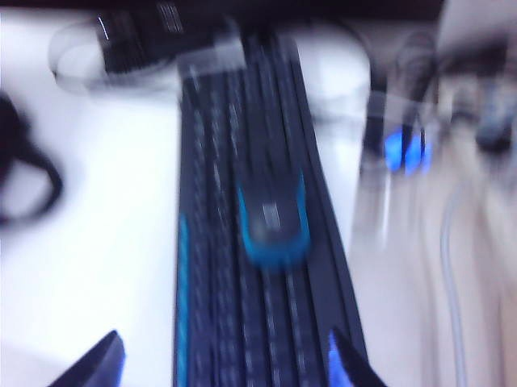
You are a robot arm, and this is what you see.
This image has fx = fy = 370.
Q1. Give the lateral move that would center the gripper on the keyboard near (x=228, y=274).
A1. left by 0.9in

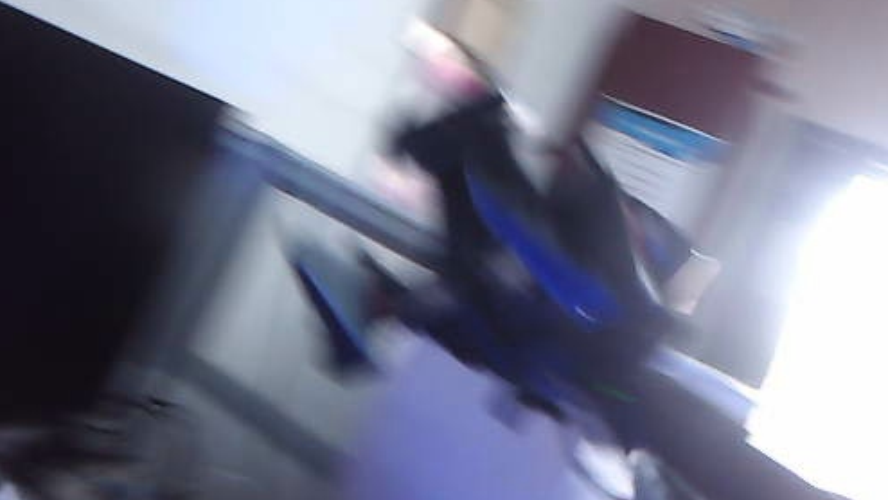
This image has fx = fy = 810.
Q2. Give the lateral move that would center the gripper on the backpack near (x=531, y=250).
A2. right by 2.3in

